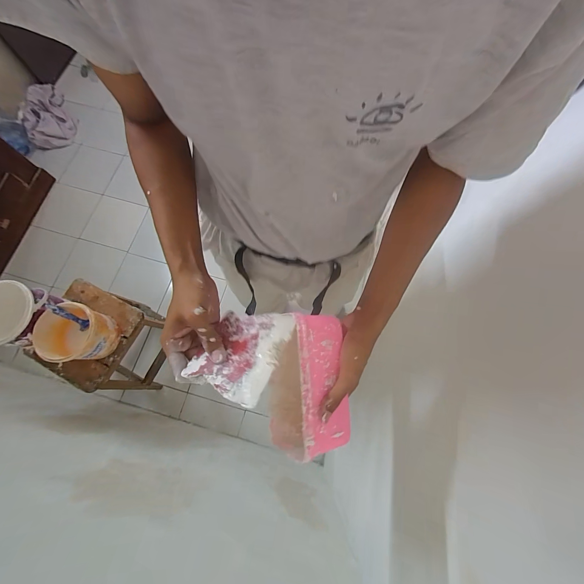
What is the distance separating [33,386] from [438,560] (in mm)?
1485

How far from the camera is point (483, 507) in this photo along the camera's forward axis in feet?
1.163

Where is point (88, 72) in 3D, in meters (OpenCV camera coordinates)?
(-1.450, -1.562, 1.983)

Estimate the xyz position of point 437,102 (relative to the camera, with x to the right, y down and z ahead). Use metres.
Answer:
(0.115, -0.149, 0.219)

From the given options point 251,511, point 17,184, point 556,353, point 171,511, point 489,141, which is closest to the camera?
point 489,141

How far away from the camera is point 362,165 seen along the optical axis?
12.03 inches

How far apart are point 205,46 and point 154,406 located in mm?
1429

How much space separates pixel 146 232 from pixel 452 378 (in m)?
1.745

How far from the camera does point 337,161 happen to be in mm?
285

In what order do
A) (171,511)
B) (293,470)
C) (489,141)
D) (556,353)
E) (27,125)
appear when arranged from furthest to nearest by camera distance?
(27,125), (293,470), (171,511), (556,353), (489,141)

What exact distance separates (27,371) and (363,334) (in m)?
1.519

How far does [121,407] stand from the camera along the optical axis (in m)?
1.287

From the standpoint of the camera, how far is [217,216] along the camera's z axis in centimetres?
45.2

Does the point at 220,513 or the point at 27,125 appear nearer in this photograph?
the point at 220,513

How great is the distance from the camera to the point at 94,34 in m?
0.239

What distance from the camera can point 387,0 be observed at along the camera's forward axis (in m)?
0.156

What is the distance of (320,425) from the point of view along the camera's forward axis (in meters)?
0.345

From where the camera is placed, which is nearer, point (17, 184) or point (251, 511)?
point (251, 511)

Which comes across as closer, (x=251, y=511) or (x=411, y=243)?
(x=411, y=243)

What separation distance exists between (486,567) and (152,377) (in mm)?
1243

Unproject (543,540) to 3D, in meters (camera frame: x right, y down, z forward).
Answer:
(0.256, 0.252, 0.283)

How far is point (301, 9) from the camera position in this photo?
0.529 feet

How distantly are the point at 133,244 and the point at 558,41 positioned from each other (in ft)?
5.790
